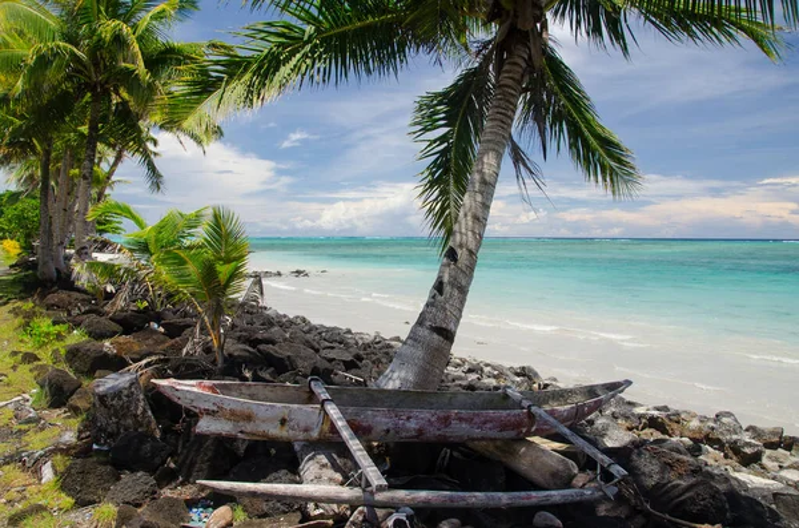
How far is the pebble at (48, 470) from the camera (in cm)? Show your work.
Edges: (47, 460), (48, 482)
Physical size ≈ 16.5 cm
Size in pixels = √((48 − 47)² + (482 − 460)²) = 22 px
Focal length ≈ 530 px
Distance = focal length × physical size / size in pixels = 530 × 16.5 / 22 = 397.5 cm
